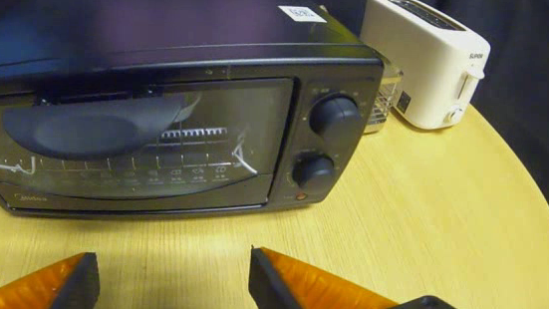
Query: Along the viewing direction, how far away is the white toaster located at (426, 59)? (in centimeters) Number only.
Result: 41
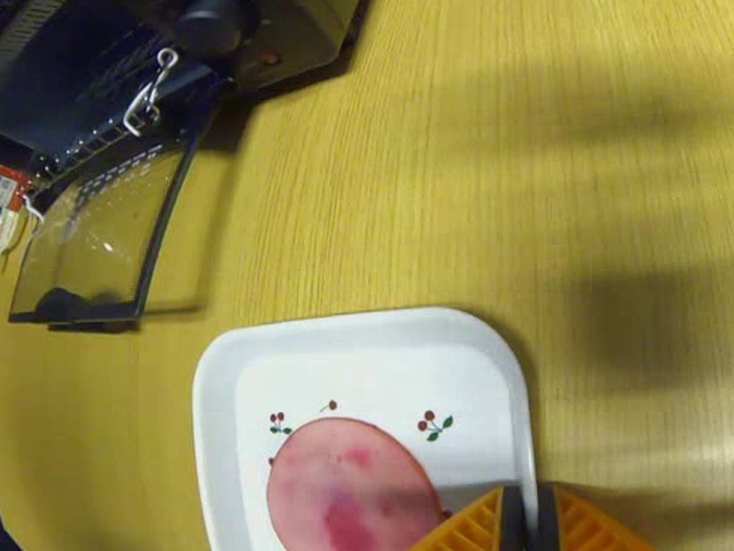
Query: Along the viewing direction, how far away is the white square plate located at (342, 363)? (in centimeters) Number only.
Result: 19
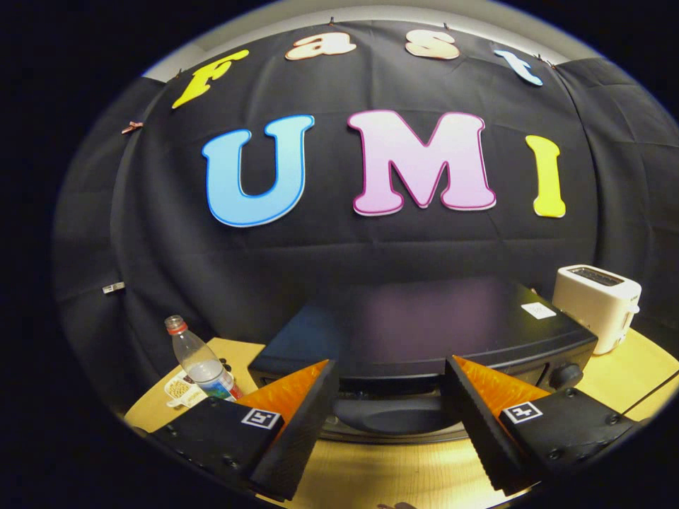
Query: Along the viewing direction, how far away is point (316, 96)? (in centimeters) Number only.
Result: 48
